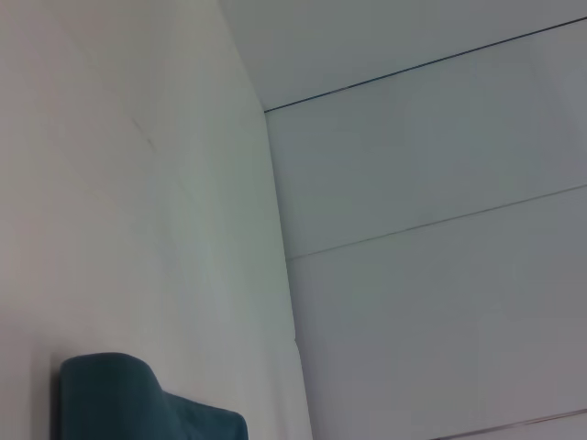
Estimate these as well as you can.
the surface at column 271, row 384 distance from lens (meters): 0.750
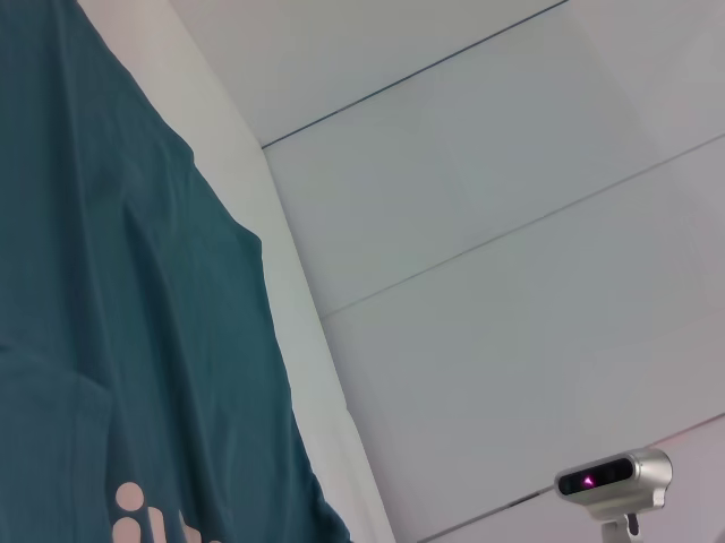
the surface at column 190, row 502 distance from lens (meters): 0.386
